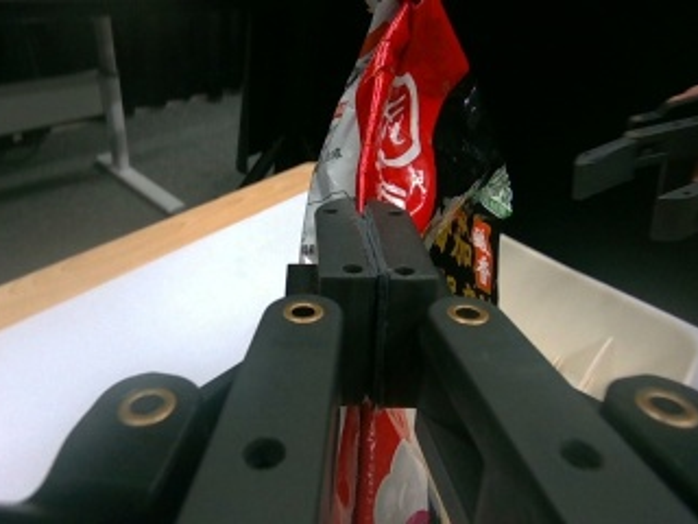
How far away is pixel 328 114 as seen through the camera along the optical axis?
1.46m

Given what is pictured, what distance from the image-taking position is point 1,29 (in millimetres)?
1606

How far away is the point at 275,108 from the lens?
1511 millimetres

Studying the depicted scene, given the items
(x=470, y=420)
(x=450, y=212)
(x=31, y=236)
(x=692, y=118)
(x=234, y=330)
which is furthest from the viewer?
(x=31, y=236)

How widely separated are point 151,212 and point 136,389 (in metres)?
1.73

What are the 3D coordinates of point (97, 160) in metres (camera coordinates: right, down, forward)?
(-0.994, -0.401, 1.809)

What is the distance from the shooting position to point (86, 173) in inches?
70.41

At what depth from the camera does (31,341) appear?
343 mm

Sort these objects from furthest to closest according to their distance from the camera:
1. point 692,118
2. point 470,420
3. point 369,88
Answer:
point 692,118, point 369,88, point 470,420

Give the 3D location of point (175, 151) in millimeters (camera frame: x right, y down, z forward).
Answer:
(-759, -482, 2027)

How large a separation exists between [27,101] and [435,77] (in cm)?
172.2

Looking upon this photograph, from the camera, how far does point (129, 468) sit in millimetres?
49

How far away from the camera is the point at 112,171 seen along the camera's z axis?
1.76 metres

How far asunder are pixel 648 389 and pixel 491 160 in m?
0.11

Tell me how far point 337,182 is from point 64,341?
31.7 centimetres

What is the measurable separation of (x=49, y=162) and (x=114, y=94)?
481mm

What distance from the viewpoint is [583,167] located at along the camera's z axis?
0.888 ft

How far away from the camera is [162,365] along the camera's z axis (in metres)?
0.35

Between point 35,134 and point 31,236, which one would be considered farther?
point 35,134

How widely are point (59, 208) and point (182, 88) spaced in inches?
43.61

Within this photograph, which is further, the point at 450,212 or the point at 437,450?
the point at 450,212

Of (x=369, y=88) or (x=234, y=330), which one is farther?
(x=234, y=330)

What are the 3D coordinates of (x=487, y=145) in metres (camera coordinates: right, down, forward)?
(0.045, -0.038, 0.157)
